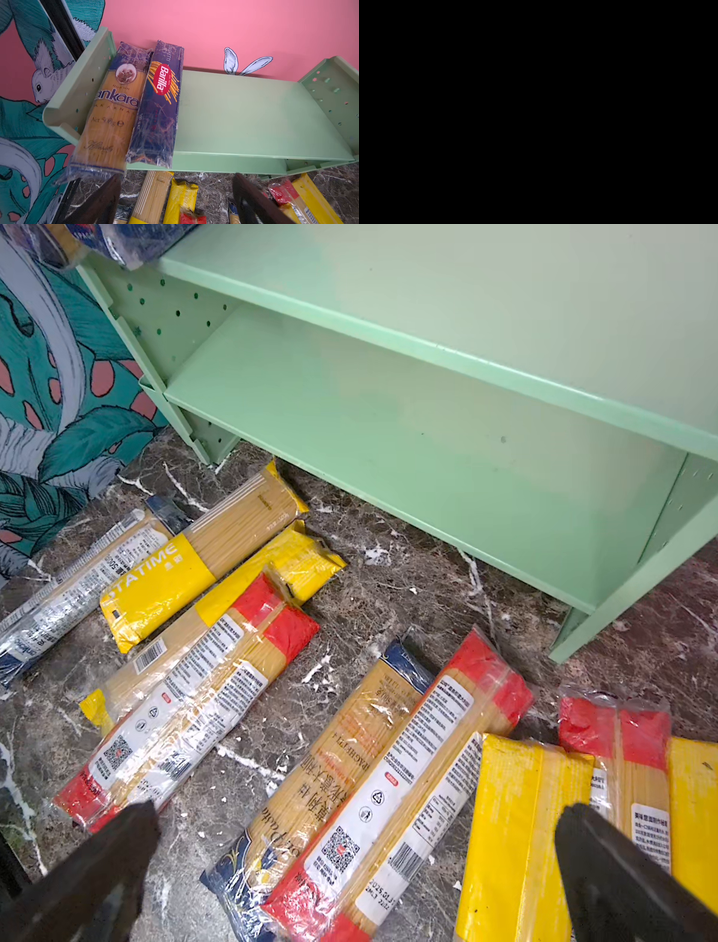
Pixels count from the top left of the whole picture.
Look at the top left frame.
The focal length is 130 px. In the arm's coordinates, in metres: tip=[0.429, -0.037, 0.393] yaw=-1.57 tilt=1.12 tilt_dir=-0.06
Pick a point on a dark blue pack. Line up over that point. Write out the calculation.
Dark blue pack: pixel (161, 105)
Going straight down, the gripper lands at: (160, 203)
Gap right in the picture ≈ -0.015 m
Gap up in the picture ≈ 0.109 m
Picture right, in the arm's axes = (cos(yaw), sin(yaw)) = (cos(-1.57), sin(-1.57)) = (0.001, -1.000)
Picture up, in the arm's axes = (-sin(yaw), cos(yaw)) = (1.000, 0.001)
Move = gap right × picture right + gap up × picture up = -0.015 × (0.001, -1.000) + 0.109 × (1.000, 0.001) = (0.109, 0.015) m
Target = tip + move = (0.429, -0.037) + (0.109, 0.015) = (0.538, -0.022) m
Length of the move = √(0.109² + 0.015²) = 0.110 m
Lined up to begin with (within 0.02 m)? 0.110 ≥ 0.02, so no
